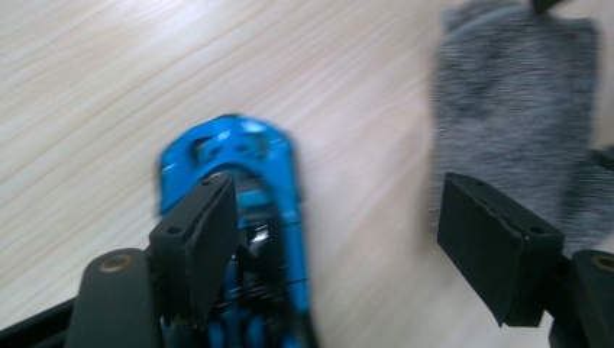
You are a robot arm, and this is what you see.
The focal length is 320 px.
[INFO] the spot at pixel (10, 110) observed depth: 175mm
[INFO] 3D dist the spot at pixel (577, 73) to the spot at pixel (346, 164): 151mm
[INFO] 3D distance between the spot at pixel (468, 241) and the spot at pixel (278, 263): 75mm
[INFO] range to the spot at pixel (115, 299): 52mm
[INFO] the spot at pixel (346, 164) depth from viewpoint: 177mm
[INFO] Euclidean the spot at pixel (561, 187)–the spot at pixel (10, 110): 315mm
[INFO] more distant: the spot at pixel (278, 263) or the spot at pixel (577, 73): the spot at pixel (577, 73)
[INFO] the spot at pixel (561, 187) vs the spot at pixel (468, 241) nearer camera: the spot at pixel (468, 241)
